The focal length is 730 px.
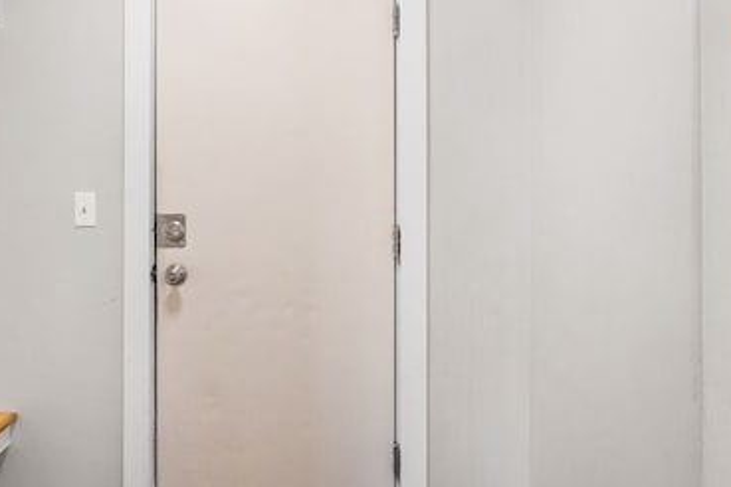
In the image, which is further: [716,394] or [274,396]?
[274,396]

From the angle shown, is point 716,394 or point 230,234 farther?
point 230,234

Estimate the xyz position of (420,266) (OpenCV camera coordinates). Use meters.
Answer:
(0.18, 0.07, 2.44)

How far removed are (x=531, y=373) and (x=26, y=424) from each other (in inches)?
65.8

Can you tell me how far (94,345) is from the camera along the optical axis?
93.6 inches

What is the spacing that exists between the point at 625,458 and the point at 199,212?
1416 mm

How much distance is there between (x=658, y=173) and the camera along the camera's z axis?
1.63 m

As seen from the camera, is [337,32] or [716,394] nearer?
[716,394]

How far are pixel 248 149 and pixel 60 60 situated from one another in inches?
26.8

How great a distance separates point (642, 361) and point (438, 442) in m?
0.95

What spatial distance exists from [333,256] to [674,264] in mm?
1133

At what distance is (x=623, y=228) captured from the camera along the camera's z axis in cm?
181

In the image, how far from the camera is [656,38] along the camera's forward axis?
5.30 feet

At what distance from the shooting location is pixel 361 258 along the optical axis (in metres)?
2.45

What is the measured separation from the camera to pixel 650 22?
1.64 m

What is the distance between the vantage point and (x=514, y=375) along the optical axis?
8.26 feet

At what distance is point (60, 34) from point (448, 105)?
1.30 metres

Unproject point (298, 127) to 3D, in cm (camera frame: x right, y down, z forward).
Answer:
(-22, -38, 238)

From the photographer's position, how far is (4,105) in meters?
2.28

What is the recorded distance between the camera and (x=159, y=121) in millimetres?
2339

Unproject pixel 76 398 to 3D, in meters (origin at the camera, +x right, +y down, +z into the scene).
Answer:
(-0.95, 0.51, 2.39)
